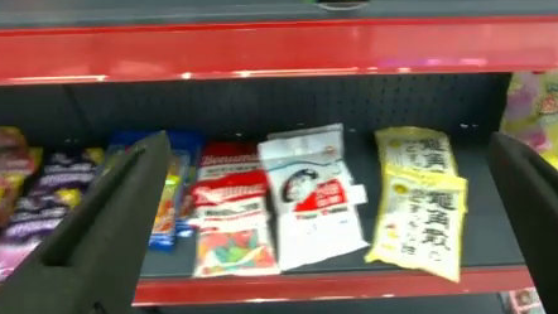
[request] What's the depth of the point at (182, 164) in this frame?
[reply] ~0.725 m
[request] What's the depth of the point at (30, 227) in this frame?
[reply] ~0.673 m
[request] What's the depth of the point at (169, 104) in this frame?
[reply] ~0.752 m
[request] What's the depth of the point at (207, 298) in this frame?
[reply] ~0.627 m
[request] What's the depth of the point at (306, 165) in this frame?
[reply] ~0.682 m
